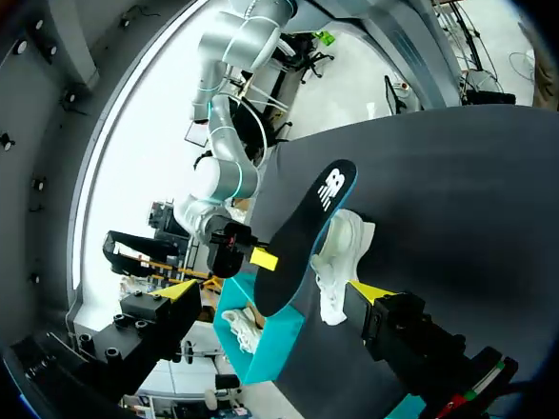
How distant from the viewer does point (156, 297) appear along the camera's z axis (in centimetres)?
7.0

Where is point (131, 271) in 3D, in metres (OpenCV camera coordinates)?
(-1.699, 0.729, 1.788)

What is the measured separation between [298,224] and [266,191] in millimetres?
743

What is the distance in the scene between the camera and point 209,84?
47.0 cm

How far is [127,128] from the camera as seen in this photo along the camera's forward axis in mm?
2257

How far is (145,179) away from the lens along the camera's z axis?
2.54 meters

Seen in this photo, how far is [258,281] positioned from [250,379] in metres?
0.48

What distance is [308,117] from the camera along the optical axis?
238.4 centimetres

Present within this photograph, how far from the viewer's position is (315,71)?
238.7 cm

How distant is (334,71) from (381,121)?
7.450 feet

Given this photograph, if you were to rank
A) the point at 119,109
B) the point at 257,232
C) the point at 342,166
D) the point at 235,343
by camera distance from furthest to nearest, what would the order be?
the point at 119,109 > the point at 257,232 > the point at 235,343 > the point at 342,166

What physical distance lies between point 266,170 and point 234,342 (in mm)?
873

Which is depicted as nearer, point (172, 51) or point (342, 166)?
point (342, 166)

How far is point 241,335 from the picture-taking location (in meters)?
0.64

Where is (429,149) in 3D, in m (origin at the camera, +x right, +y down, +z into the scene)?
(0.370, -0.145, 0.380)

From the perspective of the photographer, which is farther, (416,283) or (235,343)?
(235,343)

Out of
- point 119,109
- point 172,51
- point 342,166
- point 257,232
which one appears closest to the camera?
point 342,166

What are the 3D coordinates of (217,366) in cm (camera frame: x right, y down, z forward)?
(-98.2, 255.8, 243.0)

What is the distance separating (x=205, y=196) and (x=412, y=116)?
603 millimetres

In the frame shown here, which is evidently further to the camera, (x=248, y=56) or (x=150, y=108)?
(x=150, y=108)

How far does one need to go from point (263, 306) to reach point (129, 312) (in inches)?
10.07

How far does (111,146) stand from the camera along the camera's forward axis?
7.126ft

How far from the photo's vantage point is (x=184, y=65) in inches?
98.70
